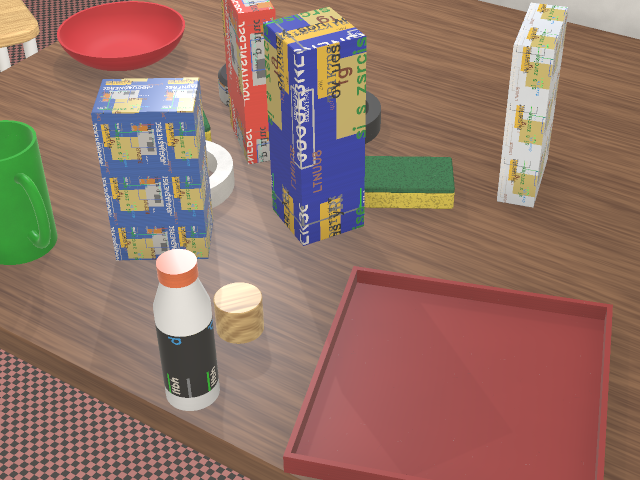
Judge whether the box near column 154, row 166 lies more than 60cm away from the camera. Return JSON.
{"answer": true}
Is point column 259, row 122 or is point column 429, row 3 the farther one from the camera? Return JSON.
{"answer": "point column 429, row 3"}
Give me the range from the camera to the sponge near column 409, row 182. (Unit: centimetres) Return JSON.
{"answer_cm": 103.1}
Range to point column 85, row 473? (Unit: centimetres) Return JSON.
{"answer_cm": 183.6}
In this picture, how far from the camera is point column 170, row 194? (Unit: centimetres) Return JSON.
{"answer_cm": 93.3}
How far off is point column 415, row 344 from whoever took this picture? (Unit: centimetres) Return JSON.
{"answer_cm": 87.8}
